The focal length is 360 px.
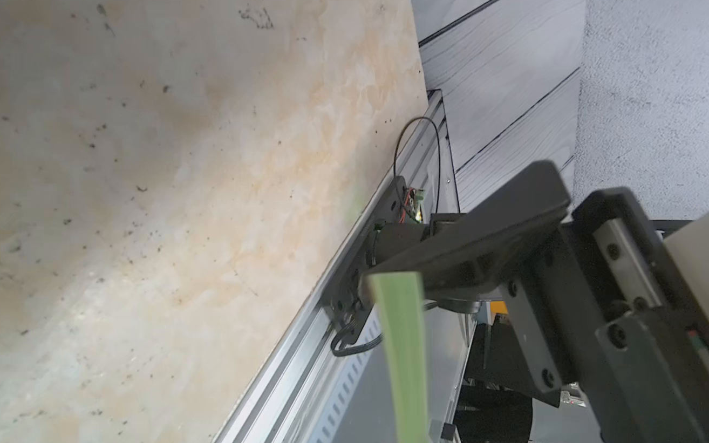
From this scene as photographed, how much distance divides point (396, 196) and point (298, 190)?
16.8 centimetres

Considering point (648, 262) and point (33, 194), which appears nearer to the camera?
point (648, 262)

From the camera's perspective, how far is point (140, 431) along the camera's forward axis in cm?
19.8

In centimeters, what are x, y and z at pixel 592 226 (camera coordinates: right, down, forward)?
(9.4, 0.2, 13.1)

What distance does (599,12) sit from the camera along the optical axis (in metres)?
0.45

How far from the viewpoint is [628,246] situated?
0.373 feet

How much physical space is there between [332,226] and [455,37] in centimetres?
35.7

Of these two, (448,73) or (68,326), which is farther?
(448,73)

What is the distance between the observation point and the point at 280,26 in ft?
0.93

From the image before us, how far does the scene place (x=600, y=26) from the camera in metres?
0.46

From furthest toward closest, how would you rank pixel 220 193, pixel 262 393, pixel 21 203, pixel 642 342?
pixel 262 393 > pixel 220 193 > pixel 21 203 > pixel 642 342

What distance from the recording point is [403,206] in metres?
0.44

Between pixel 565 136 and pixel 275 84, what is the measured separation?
18.79 inches

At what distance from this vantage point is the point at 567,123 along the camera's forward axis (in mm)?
539

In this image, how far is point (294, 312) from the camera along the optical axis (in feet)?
0.99

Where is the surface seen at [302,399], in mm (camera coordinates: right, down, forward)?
(-43, 146, 312)

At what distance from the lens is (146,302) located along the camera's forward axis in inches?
7.92

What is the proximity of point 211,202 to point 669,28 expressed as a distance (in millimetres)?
553

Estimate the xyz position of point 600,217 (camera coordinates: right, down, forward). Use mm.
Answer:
(93, -2, 126)

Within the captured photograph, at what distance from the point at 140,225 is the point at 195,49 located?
97mm

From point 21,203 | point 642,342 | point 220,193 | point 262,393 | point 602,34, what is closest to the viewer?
point 642,342

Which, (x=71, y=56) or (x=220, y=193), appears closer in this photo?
(x=71, y=56)

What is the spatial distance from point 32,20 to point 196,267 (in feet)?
0.39
